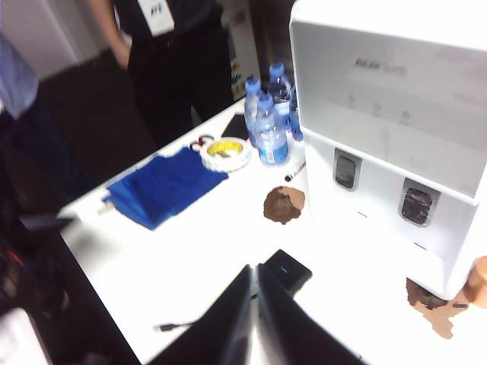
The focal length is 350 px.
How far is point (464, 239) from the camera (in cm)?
40.3
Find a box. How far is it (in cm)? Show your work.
Position in the image: (285, 271)
Edges: (273, 255), (302, 285)
Span in the image = √((302 − 273)² + (285 − 255)²) = 42 px
Actual span ≈ 6.7 cm
Depth = focal length × actual span / span in the image = 350 × 6.7 / 42 = 55.8 cm
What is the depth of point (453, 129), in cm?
31.5
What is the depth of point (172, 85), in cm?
120.3
